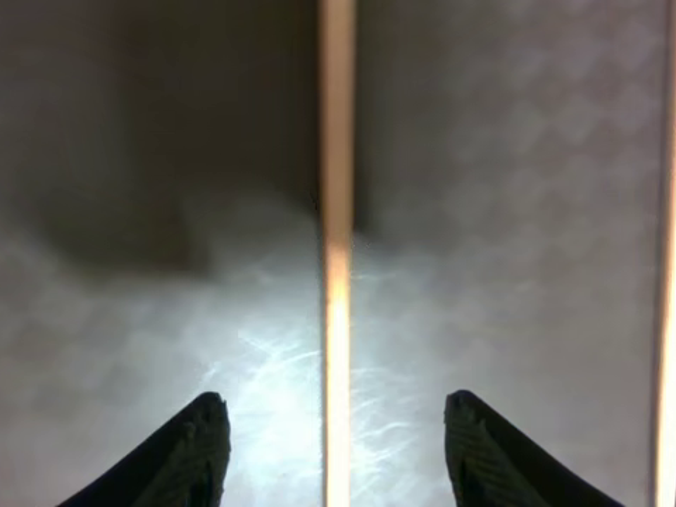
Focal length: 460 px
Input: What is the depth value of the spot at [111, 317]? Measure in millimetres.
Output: 124 millimetres
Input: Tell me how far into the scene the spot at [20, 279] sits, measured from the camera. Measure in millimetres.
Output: 117 millimetres
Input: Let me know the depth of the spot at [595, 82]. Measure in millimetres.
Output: 132 millimetres
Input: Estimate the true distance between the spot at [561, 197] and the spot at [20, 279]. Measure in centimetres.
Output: 15.4 centimetres
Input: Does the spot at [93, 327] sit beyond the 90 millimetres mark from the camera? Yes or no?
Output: yes
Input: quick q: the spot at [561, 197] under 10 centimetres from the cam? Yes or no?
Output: no
